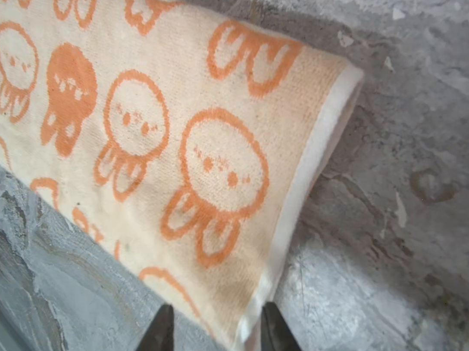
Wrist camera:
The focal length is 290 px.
| the towel @ (168, 119) left-right relation to gripper | left |
| Camera frame vertical offset sign from the gripper's centerline for the towel @ (168, 119) | up |
